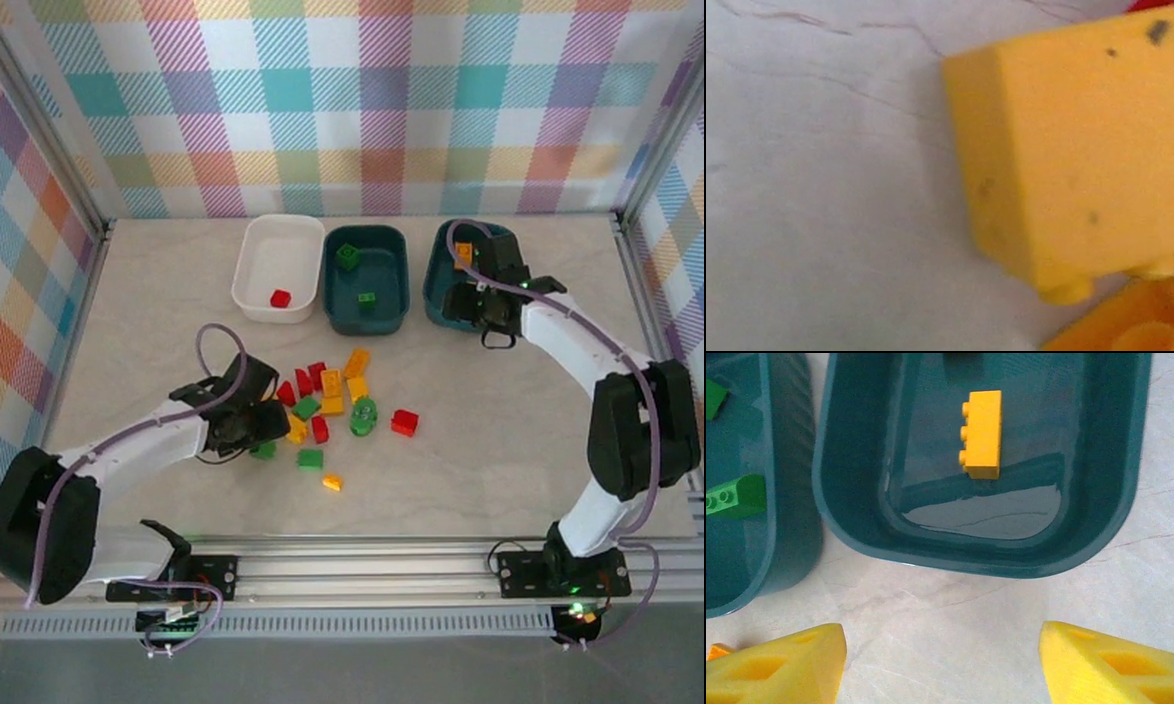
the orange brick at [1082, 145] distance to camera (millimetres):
89
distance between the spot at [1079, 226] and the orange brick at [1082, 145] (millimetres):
12
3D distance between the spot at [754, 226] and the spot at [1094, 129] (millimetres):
63
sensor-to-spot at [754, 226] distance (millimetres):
108
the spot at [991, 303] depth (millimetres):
123
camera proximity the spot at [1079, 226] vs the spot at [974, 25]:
spot at [1079, 226]
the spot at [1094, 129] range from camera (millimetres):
90
